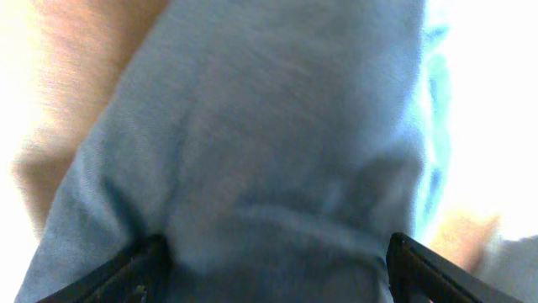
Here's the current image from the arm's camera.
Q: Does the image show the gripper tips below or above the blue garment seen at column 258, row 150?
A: Below
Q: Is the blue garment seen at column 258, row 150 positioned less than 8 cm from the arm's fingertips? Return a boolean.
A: True
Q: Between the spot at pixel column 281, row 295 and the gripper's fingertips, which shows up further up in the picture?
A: The gripper's fingertips
